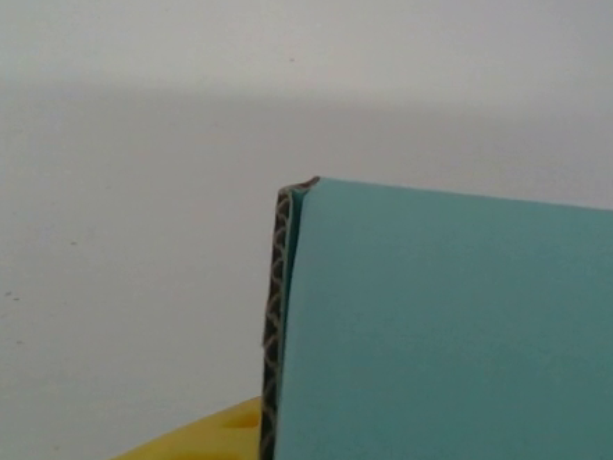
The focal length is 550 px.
The actual distance between point (139,345) and point (186,267) is close to 3.5 centimetres.
The depth of point (202,281) is 20.5 centimetres.
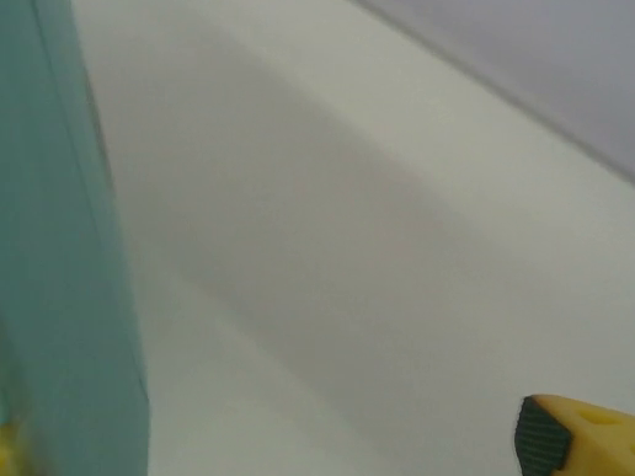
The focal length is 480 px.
The actual distance between point (547,422) and point (222,341) is close to 21.6 centimetres.
The depth of point (260,434) is 25.3 centimetres.
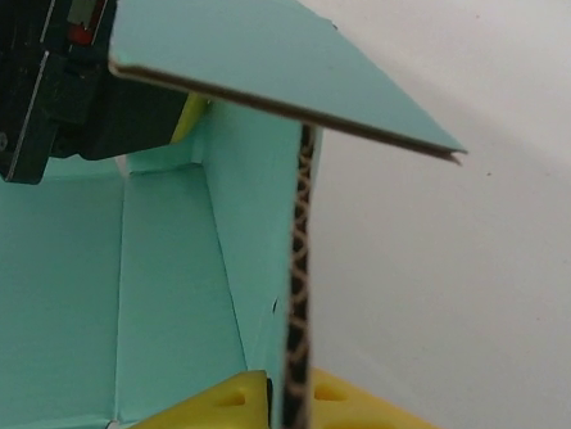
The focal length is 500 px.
The actual distance between point (488,333) and point (363,4) is close to 21.0 centimetres.
The depth of point (323,256) is 23.3 centimetres.
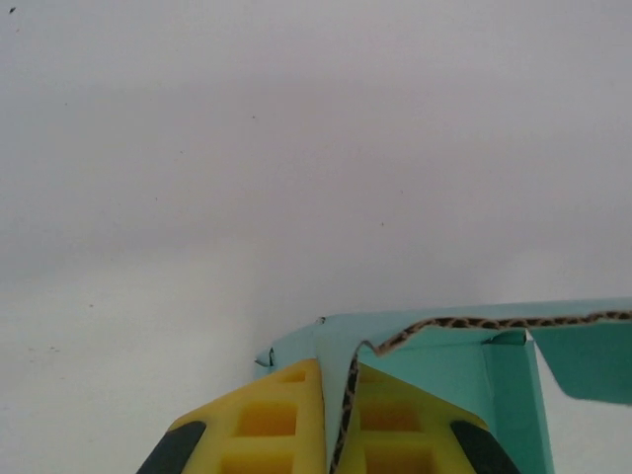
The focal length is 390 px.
The actual distance between point (588,53) and point (226,332) is close to 39.9 centimetres.
The depth of point (311,72) is 28.1 centimetres.
